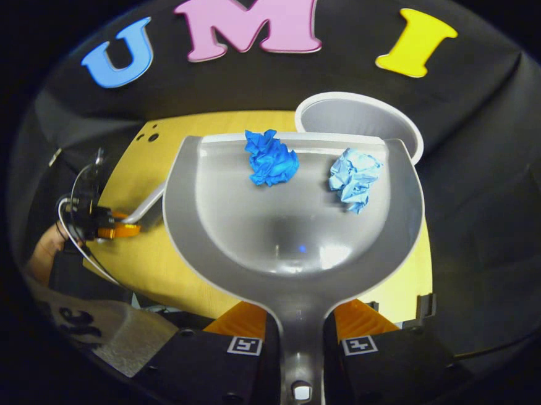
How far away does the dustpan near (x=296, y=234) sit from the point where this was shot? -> approx. 0.159m
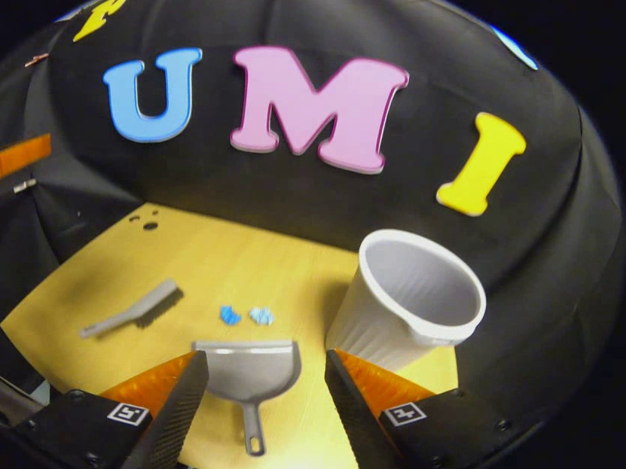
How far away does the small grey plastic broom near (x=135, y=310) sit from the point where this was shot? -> approx. 0.349m
